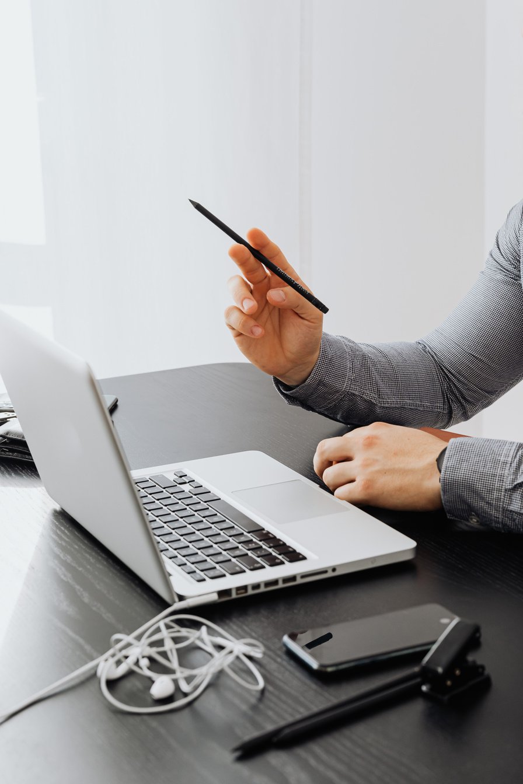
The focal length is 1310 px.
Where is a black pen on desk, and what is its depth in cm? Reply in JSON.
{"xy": [333, 714], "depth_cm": 70.5}
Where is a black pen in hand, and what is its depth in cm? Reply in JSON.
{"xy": [261, 258], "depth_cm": 109.6}
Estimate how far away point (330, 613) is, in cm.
81.3
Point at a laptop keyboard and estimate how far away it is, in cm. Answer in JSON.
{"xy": [207, 530], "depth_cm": 91.0}
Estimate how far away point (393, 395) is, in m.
1.25
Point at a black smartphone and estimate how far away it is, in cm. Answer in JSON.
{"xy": [369, 639], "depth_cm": 76.8}
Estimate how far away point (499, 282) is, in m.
1.34
